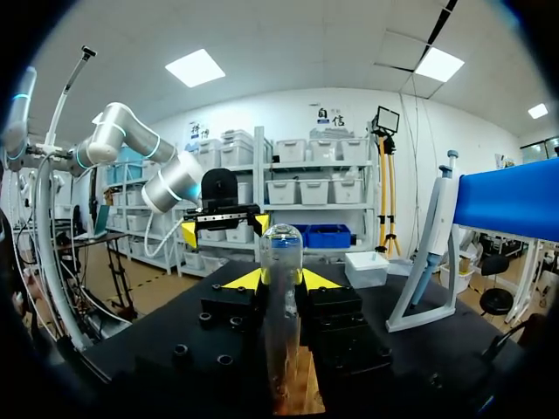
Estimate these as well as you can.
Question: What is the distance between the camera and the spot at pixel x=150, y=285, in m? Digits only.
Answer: 1.639

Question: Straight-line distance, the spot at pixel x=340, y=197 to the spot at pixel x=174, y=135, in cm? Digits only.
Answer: 292.0

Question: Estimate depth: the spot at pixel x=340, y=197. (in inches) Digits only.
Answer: 66.2

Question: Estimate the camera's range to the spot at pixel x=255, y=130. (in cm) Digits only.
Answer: 185.3

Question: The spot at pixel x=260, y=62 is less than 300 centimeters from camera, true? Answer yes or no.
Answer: Yes

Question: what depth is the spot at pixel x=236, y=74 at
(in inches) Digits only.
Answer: 75.8

